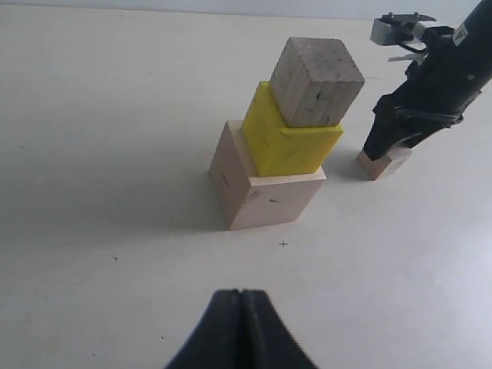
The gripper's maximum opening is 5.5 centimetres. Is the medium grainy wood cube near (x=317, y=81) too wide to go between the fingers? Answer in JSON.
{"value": true}
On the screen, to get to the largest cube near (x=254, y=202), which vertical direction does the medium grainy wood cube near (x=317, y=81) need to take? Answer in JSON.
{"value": "down"}
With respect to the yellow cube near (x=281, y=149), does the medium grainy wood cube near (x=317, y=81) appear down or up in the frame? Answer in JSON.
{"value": "up"}
